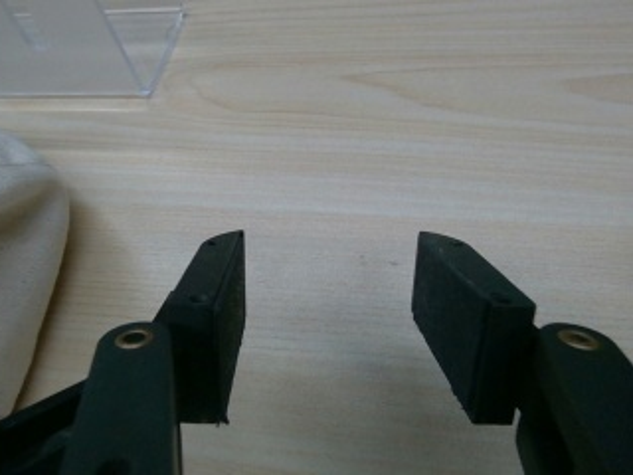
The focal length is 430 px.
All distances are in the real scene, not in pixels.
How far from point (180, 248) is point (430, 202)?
88 millimetres

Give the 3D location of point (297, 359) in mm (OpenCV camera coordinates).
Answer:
(-6, 36, 126)

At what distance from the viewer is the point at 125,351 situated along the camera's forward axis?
63 millimetres

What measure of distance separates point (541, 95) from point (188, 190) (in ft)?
0.461

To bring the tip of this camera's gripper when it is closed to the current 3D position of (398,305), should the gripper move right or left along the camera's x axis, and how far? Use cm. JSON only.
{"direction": "right", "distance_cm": 2.2}

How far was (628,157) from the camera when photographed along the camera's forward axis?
15.3 cm

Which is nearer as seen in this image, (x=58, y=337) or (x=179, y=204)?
(x=58, y=337)

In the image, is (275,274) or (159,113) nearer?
(275,274)

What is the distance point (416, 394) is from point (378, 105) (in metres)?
0.111

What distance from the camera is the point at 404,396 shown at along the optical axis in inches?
4.70

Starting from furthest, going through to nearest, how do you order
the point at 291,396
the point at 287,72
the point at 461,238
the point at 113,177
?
the point at 287,72 > the point at 113,177 > the point at 461,238 > the point at 291,396

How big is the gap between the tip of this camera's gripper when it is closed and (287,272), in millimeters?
31

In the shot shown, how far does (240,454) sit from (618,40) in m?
0.211

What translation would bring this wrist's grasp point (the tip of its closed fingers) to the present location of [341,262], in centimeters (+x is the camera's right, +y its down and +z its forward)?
(0.5, 0.2, 2.8)

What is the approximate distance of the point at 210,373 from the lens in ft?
0.240

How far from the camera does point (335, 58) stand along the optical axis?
19.1 centimetres

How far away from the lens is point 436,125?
167 millimetres

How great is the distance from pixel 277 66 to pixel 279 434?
151mm

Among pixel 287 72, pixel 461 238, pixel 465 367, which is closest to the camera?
pixel 465 367

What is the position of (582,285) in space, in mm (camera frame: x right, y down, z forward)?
(79, 14, 131)

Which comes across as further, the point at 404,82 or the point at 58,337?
the point at 404,82

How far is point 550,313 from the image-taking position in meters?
0.128

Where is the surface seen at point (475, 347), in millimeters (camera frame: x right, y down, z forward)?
(27, 19, 75)

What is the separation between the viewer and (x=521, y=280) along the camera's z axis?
5.26 inches

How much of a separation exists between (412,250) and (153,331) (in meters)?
0.094

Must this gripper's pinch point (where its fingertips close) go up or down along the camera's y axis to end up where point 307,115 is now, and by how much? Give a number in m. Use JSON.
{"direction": "up", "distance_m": 0.056}

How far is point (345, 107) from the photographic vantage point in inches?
6.91
